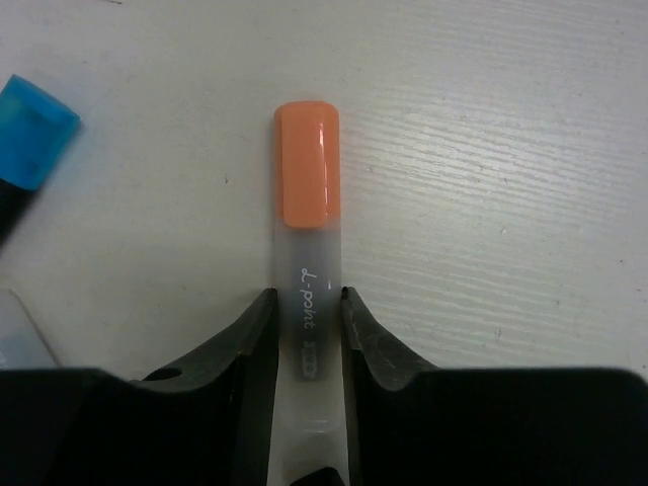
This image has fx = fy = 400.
From where the picture was taken, the spot at pixel (x=382, y=349) is about 0.088 m away.
The estimated depth of the spot at pixel (x=348, y=204) from the camera is 0.150 m.
The spot at pixel (x=382, y=349) lies at a distance from the spot at pixel (x=11, y=210) of about 0.139 m.
From the lens, the spot at pixel (x=11, y=210) is about 0.140 m away.
The spot at pixel (x=187, y=120) sits 0.150 m from the camera.
Looking at the spot at pixel (x=56, y=430) and the spot at pixel (x=235, y=454), the one further back is the spot at pixel (x=235, y=454).
As the crow flies, the spot at pixel (x=348, y=204) to the spot at pixel (x=226, y=72) is 0.068 m.
